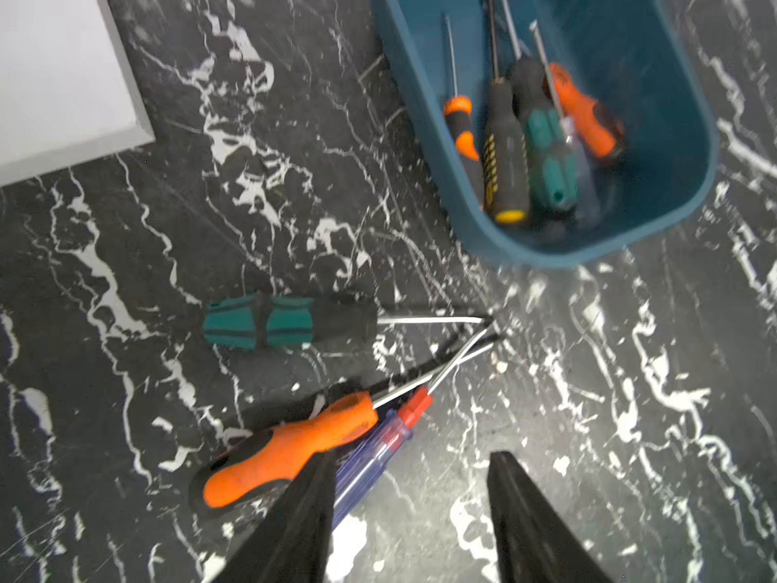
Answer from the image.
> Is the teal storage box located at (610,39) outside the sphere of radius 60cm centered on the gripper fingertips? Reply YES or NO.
NO
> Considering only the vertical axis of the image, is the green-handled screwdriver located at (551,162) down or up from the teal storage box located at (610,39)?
down
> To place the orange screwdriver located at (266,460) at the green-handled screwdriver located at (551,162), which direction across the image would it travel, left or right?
right
